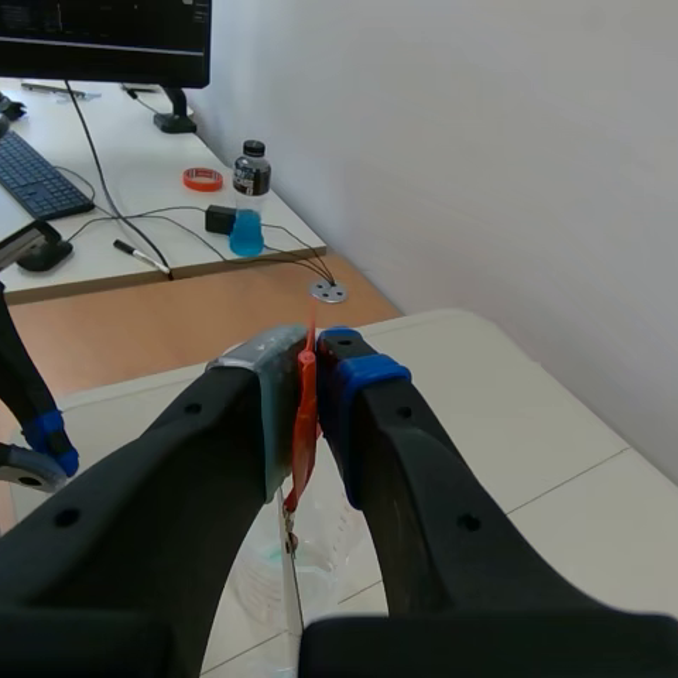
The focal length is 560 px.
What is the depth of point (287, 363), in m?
0.115
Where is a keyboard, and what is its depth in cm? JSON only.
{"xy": [16, 165], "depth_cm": 120.8}
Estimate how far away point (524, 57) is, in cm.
74.8
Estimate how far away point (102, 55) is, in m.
1.232
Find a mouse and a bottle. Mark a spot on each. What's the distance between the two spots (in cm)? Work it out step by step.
Mouse: pixel (47, 257), depth ≈ 96.5 cm
Bottle: pixel (252, 182), depth ≈ 103.9 cm
Difference in the image plane ≈ 37.8 cm
Depth difference = 103.9 - 96.5 = 7.4 cm
Straight-line distance = √(difference in the image plane² + depth difference²) = √(37.8² + 7.4²) = 38.5 cm
